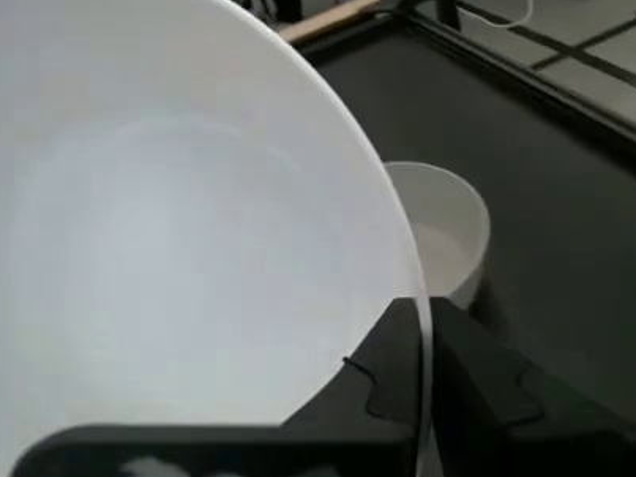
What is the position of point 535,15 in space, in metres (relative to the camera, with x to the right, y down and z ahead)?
(0.937, -0.962, 2.111)

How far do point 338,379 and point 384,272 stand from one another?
52 millimetres

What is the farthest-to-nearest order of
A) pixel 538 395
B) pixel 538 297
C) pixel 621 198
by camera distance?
1. pixel 621 198
2. pixel 538 297
3. pixel 538 395

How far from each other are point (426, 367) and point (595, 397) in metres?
0.238

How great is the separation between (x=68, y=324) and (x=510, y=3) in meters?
2.546

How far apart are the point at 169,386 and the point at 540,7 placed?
8.083 feet

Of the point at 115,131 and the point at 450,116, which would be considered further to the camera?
the point at 450,116

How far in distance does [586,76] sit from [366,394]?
6.482ft

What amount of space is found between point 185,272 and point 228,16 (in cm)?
7.6

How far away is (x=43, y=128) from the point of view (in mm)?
148

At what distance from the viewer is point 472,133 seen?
47.1 centimetres

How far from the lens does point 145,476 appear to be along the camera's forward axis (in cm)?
3.8

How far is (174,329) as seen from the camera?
0.159 meters

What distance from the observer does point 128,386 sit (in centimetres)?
16.0

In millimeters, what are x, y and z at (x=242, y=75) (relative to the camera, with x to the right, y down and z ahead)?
(-17, -38, 121)

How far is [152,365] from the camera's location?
0.527 ft

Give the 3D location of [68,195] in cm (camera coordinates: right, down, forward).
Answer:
(-7.2, -1.3, 15.7)

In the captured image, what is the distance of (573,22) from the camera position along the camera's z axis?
6.468 feet

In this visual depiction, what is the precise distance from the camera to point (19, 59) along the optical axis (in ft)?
0.438

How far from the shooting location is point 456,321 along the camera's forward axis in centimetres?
9.0

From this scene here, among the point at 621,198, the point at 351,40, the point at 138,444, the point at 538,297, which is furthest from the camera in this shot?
the point at 351,40

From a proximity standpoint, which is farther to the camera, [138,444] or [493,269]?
[493,269]

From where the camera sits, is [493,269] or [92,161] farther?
[493,269]
